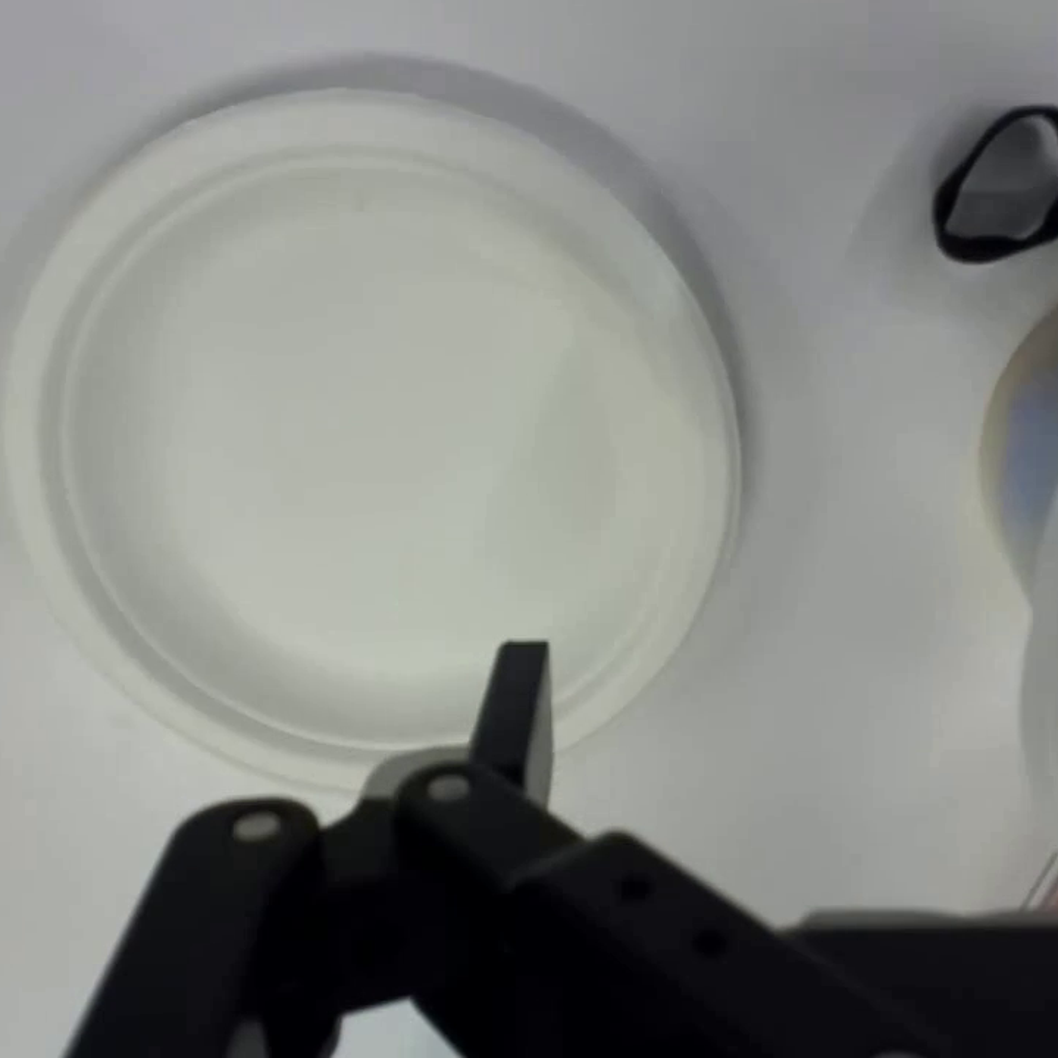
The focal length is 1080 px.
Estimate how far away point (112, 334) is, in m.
0.21
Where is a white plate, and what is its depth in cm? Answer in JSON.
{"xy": [369, 423], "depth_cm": 22.4}
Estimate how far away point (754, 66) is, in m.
0.21
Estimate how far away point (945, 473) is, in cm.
24.0
